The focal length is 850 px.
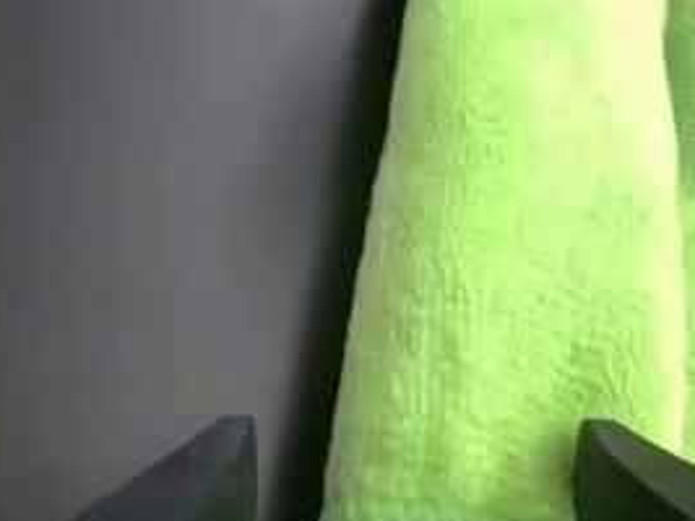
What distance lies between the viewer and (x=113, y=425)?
0.12 meters

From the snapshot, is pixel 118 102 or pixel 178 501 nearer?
pixel 178 501

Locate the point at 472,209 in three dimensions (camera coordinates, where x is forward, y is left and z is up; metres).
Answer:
(0.125, -0.018, 0.007)

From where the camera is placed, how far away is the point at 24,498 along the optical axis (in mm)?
112

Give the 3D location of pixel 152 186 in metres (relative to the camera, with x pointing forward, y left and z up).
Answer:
(0.139, 0.032, 0.012)

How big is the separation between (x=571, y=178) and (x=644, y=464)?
0.05 m

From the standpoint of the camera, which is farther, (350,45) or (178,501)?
(350,45)

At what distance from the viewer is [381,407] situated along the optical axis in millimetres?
114

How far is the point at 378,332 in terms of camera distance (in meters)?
0.12

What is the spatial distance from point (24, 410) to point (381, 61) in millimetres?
94

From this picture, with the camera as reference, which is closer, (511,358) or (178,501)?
(178,501)

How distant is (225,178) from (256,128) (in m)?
0.01

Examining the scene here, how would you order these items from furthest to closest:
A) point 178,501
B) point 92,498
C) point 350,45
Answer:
1. point 350,45
2. point 92,498
3. point 178,501

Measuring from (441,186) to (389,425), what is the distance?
3.7 cm

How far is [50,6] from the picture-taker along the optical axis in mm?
148

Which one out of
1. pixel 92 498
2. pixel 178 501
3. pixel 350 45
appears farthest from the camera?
pixel 350 45

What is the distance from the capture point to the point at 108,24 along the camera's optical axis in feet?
0.49

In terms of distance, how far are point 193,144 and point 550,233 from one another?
61mm

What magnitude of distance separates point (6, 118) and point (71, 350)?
0.133 feet

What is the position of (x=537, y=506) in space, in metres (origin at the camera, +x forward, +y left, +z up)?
(0.111, -0.025, -0.033)

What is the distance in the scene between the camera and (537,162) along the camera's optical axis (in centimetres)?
13.1

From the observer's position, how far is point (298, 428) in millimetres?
130

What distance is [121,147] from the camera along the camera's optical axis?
141 mm
